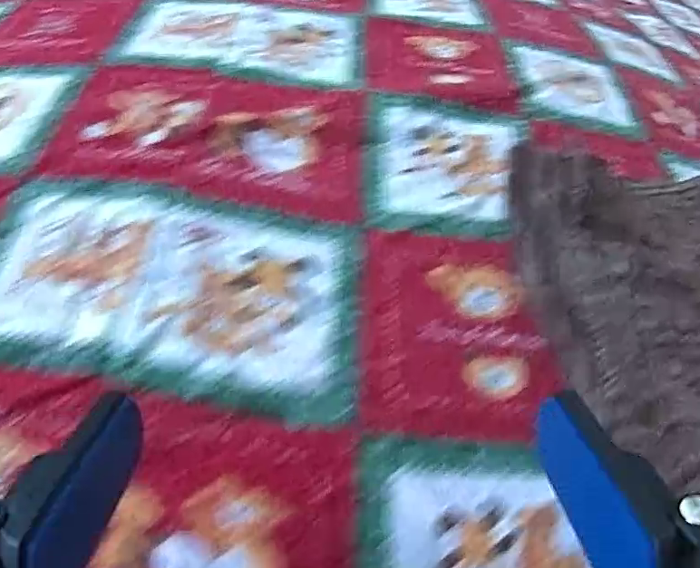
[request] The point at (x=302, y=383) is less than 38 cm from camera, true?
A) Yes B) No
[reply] A) Yes
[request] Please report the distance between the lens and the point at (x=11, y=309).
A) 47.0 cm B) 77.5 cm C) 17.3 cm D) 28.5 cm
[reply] C) 17.3 cm
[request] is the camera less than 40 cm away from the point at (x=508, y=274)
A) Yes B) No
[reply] A) Yes
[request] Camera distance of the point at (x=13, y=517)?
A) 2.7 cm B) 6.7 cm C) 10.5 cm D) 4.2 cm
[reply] B) 6.7 cm
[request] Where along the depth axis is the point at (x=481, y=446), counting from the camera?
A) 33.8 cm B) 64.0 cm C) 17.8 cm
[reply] C) 17.8 cm
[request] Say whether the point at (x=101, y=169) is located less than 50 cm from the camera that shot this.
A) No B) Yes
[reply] B) Yes
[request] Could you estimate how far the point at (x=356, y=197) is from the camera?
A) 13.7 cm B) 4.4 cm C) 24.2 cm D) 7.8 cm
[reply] C) 24.2 cm
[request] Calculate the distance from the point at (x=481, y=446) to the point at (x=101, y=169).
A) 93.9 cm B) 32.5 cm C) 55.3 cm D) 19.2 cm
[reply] D) 19.2 cm
